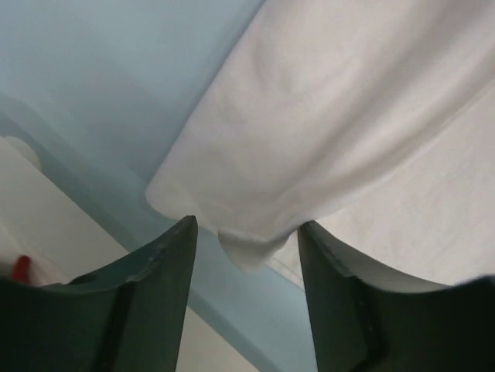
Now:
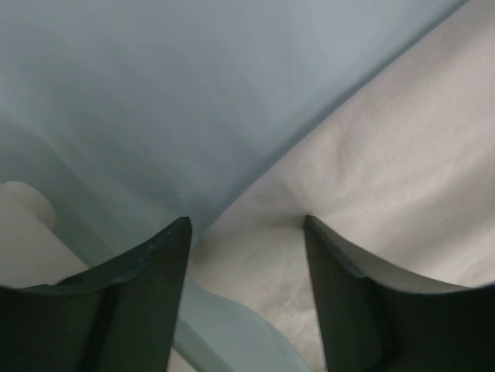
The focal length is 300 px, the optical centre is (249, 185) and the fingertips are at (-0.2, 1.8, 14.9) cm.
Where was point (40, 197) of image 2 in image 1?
[25, 147]
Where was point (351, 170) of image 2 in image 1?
[271, 80]
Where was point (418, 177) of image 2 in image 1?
[331, 75]
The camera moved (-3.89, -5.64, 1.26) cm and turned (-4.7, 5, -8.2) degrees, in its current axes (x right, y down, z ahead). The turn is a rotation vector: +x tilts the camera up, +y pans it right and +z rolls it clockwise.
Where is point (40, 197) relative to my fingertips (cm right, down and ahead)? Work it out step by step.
Match in image 1: (25, 147)
Lens distortion: small
Without the rotation = (25, 147) rotated by (4.7, -5, 8.2) degrees = (-13, 81)
Shift in y = 81 − 197 = -116 px
Pixels from centre = 81 − 185 = -104 px
Depth = (focal length × move down − pixels from centre × move ahead) / shift = (300 × (-5.64) − (-104) × 1.26) / (-116) = (-1692 − (-131.04)) / (-116) = -1560.96 / (-116) = 13.5 cm
Right of the camera = (x − centre x) × depth / focal length = (40 − 249) × 13.5 / 300 = -9.4 cm
Down from the camera = (y − centre y) × depth / focal length = (197 − 185) × 13.5 / 300 = 0.5 cm
Offset = (right, down, depth) − fingertips = (-9.4, 0.5, 13.5) − (-0.2, 1.8, 14.9) = (-9.2, -1.3, -1.4) cm
Is that point where the fingertips would close? no
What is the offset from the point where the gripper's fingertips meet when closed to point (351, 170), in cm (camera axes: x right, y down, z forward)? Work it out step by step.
Match in image 1: (271, 80)
Lens distortion: small
Without the rotation = (271, 80) rotated by (4.7, -5, 8.2) degrees = (262, 55)
Shift in y = 55 − 170 = -115 px
Pixels from centre = 55 − 185 = -130 px
Depth = (focal length × move down − pixels from centre × move ahead) / shift = (300 × (-5.64) − (-130) × 1.26) / (-115) = (-1692 − (-163.8)) / (-115) = -1528.2 / (-115) = 13.3 cm
Right of the camera = (x − centre x) × depth / focal length = (351 − 249) × 13.3 / 300 = 4.5 cm
Down from the camera = (y − centre y) × depth / focal length = (170 − 185) × 13.3 / 300 = -0.7 cm
Offset = (right, down, depth) − fingertips = (4.5, -0.7, 13.3) − (-0.2, 1.8, 14.9) = (4.7, -2.5, -1.6) cm
Is that point where the fingertips would close? no
